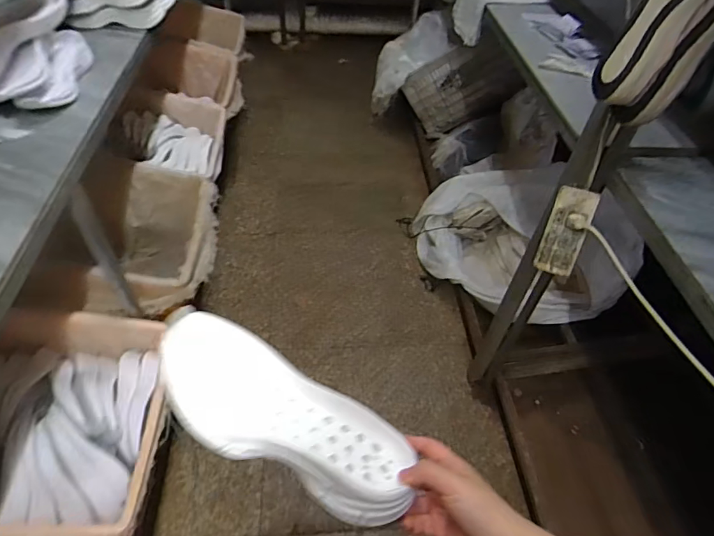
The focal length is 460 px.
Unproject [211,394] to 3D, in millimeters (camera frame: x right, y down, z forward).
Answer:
(-139, 121, 436)

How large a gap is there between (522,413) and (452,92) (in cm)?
180.5

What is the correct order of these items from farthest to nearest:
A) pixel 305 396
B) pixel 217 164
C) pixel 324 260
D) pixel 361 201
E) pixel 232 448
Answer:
pixel 361 201
pixel 324 260
pixel 217 164
pixel 305 396
pixel 232 448

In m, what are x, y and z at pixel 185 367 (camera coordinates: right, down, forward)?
(-0.166, 0.097, 0.441)

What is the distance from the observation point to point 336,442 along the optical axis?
0.442m

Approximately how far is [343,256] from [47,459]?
132.4 cm

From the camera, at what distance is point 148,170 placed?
1.515 m

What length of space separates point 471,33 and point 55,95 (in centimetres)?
132.3

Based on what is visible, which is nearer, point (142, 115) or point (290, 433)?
point (290, 433)

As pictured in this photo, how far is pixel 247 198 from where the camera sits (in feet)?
7.311

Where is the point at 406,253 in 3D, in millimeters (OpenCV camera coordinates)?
(224, -64, 2094)

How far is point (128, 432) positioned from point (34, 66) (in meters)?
0.794

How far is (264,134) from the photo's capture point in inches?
100.73

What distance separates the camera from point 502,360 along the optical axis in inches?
59.70

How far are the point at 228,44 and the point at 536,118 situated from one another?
1.613 metres

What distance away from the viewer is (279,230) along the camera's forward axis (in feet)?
6.940

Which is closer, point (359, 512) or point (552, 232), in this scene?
point (359, 512)

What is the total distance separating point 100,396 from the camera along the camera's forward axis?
1.023 m

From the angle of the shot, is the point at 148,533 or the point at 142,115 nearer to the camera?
the point at 148,533

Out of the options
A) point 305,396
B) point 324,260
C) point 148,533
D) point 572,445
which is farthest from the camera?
point 324,260

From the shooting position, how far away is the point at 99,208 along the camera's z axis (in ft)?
5.259

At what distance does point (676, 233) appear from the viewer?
2.724 feet

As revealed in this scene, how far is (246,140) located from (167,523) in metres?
1.898
